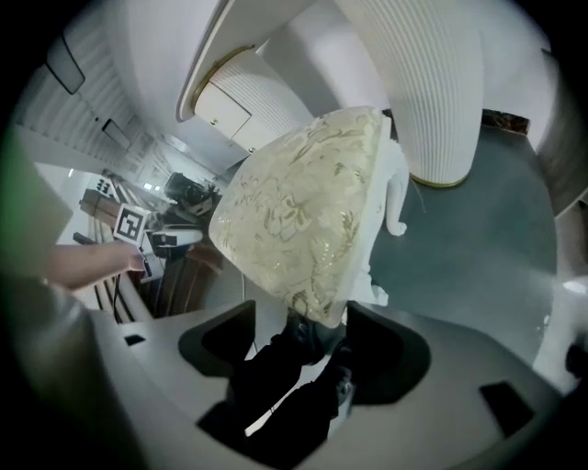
[request] Camera-to-pixel <265, 133> range in centimetres? Round it. Return JSON.
[reply] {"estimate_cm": 53}
[request] Which of these is closer to the viewer: pixel <277, 132> or pixel <213, 146>? Return JSON.
[reply] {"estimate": "pixel <277, 132>"}
[request] Distance of pixel <289, 115> relative to pixel <215, 137> in centimetres? Round it. Return JSON.
[reply] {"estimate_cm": 168}
[request] I need to know which is nearer the camera, pixel <215, 137> or pixel <203, 295>. Return JSON.
[reply] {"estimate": "pixel <203, 295>"}
